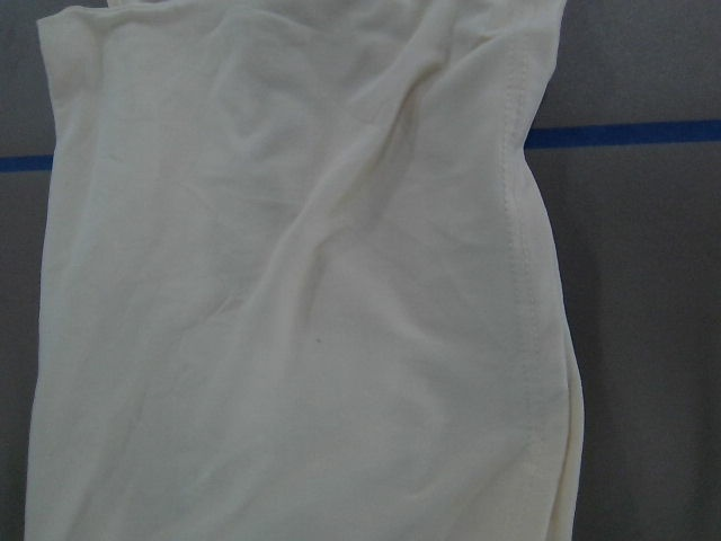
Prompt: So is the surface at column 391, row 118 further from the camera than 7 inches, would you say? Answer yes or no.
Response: Yes

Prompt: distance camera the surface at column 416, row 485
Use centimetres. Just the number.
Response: 25.0

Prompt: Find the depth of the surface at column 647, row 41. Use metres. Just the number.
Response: 0.243

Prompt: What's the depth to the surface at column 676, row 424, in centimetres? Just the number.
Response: 23.5

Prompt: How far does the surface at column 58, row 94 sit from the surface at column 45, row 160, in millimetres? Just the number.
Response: 43

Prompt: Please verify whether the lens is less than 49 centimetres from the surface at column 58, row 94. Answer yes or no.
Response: Yes

